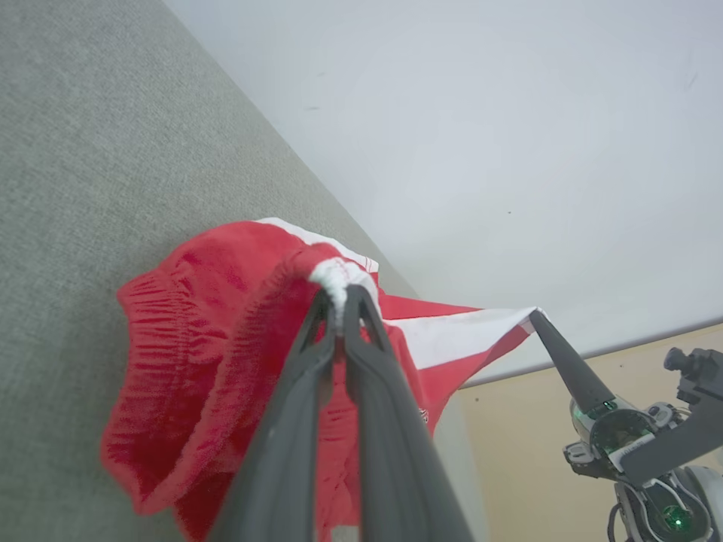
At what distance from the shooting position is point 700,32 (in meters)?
0.520

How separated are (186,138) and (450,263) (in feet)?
2.168

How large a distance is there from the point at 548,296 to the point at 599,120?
1.514ft

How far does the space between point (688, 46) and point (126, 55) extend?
2.368ft

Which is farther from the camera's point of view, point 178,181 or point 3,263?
point 178,181

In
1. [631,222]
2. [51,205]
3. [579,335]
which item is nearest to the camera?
[51,205]

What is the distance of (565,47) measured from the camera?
0.531m

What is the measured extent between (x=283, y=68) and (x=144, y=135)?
0.342 meters

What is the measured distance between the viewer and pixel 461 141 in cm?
61.7

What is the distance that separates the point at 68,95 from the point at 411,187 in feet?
1.816

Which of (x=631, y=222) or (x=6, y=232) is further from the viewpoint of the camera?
(x=631, y=222)

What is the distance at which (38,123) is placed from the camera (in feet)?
0.486

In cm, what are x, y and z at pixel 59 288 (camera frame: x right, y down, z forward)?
(-11.9, 0.7, 13.2)

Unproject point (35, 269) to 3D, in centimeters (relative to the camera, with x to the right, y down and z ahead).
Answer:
(-12.4, -0.1, 12.6)

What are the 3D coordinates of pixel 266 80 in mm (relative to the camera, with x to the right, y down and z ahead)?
(-130, -261, 497)

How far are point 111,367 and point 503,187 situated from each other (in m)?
0.690

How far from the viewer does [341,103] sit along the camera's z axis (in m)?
0.540

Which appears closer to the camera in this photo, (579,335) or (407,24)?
(407,24)

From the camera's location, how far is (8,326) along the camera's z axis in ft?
0.366

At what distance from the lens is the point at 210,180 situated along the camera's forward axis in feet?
0.839

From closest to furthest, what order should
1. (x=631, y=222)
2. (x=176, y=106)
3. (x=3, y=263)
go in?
(x=3, y=263), (x=176, y=106), (x=631, y=222)

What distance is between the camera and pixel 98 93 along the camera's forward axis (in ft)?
0.618

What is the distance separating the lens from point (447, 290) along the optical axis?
0.891 m
